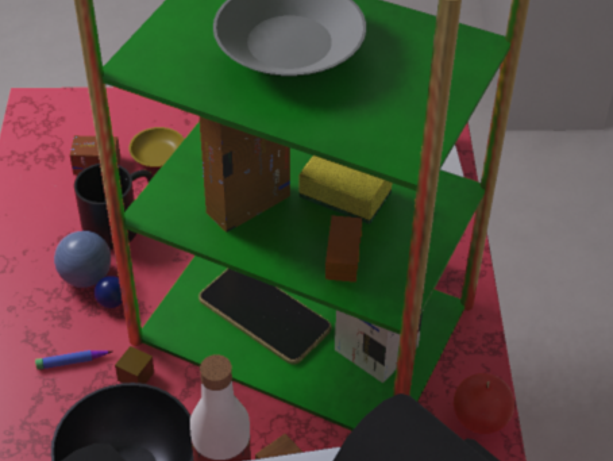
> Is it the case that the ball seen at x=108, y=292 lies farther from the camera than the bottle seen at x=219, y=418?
Yes.
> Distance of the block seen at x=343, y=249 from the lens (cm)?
121 cm.
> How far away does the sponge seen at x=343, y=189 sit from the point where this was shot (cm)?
125 cm.
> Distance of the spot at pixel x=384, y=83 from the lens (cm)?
111 cm.
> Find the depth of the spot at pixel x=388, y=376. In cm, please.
138 cm.
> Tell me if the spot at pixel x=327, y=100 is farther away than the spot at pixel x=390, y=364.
No.
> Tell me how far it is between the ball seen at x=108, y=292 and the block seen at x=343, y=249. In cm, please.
36 cm.
